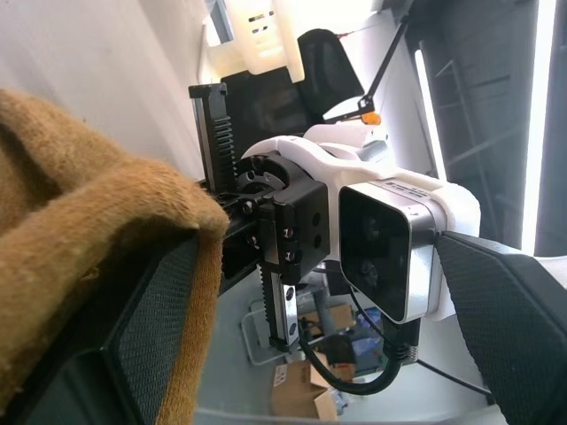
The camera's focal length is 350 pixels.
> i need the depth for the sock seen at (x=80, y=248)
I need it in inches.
The sock seen at (x=80, y=248) sits 2.4 inches from the camera.
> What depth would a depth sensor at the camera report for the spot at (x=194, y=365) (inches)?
Seen from the camera, the spot at (x=194, y=365) lies at a depth of 3.7 inches.
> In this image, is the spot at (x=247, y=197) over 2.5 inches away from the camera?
Yes.
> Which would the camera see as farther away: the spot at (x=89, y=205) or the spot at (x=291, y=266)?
Between the spot at (x=89, y=205) and the spot at (x=291, y=266), the greater distance from the camera belongs to the spot at (x=291, y=266).
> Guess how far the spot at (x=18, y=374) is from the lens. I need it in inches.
The estimated depth of the spot at (x=18, y=374) from the camera is 2.1 inches.
